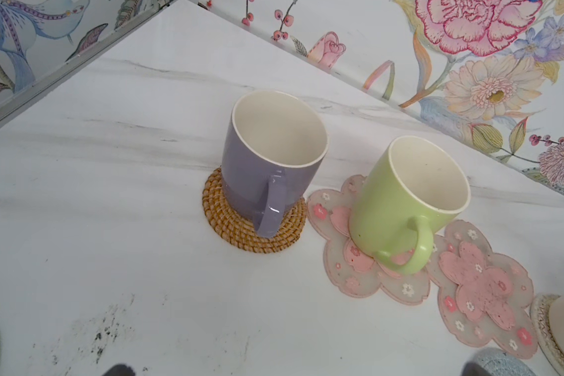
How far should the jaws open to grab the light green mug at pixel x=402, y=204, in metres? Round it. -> 0.08 m
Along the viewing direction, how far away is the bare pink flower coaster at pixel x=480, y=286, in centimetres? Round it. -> 38 cm
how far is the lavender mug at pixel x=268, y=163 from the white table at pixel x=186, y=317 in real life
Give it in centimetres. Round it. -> 13 cm
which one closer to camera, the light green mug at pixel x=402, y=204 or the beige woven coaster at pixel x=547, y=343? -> the light green mug
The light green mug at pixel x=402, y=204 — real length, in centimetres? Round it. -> 12 cm
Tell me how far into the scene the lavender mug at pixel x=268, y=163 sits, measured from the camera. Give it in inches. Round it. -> 10 in
